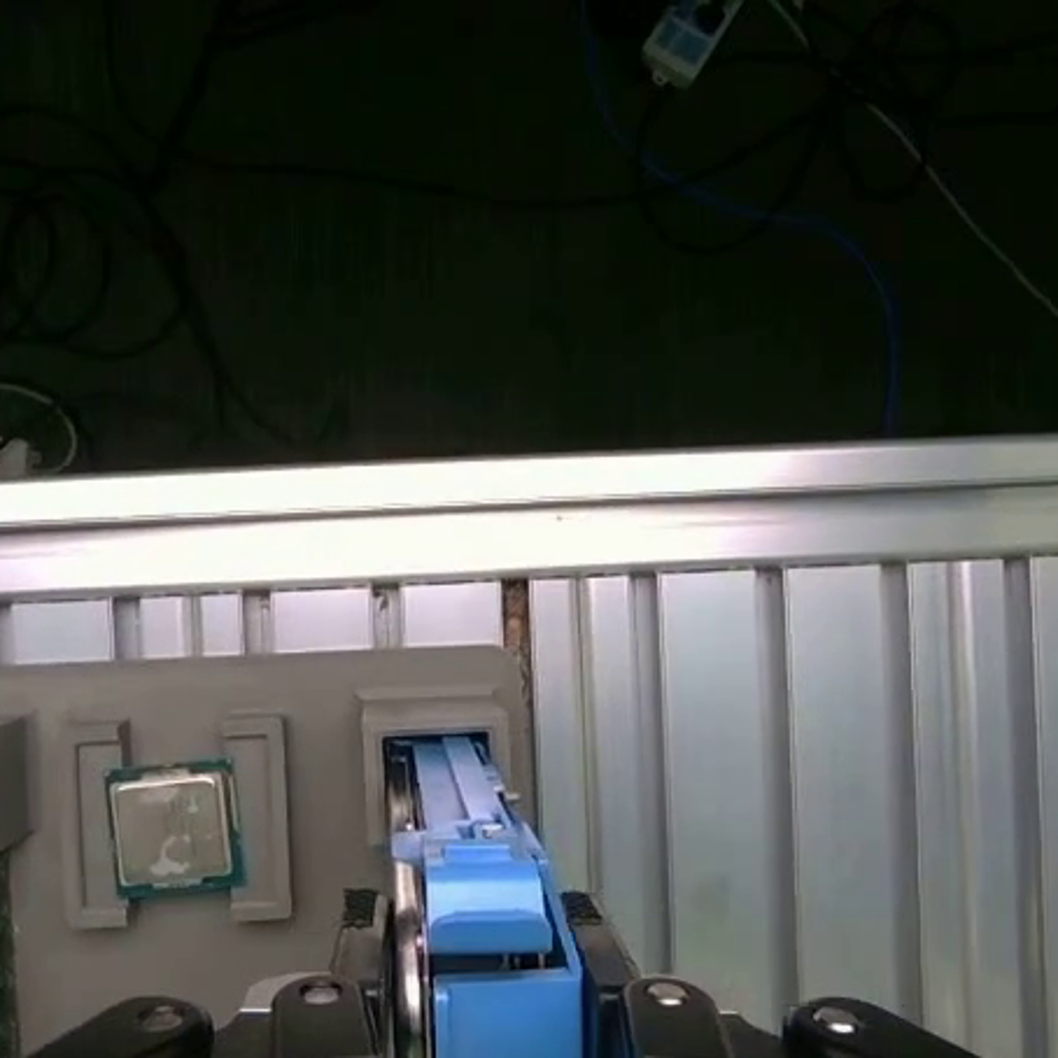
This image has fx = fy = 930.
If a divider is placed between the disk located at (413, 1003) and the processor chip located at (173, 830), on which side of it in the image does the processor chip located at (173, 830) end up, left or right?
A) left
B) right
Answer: A) left
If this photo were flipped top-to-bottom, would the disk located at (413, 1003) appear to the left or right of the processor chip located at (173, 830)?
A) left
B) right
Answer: B) right
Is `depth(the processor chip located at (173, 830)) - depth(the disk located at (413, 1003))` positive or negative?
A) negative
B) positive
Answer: B) positive
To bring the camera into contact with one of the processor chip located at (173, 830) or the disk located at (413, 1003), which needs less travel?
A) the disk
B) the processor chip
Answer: A) the disk
